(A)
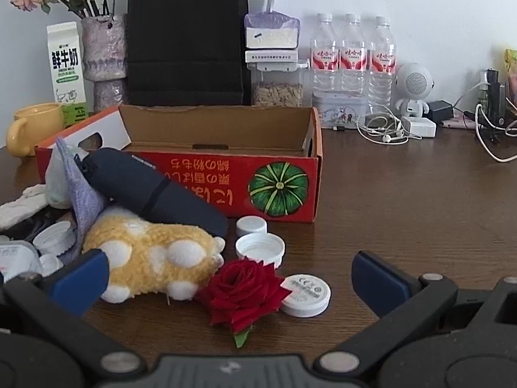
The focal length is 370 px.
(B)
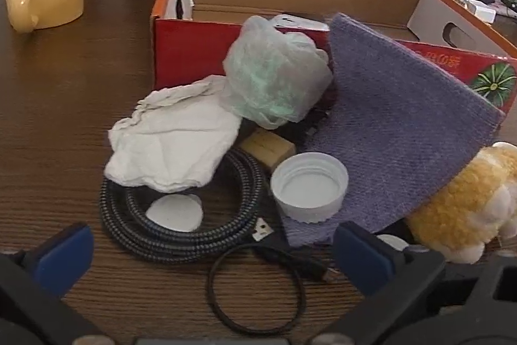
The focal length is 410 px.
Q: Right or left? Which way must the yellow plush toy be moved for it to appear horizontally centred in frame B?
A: left
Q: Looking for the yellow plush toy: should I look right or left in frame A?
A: left
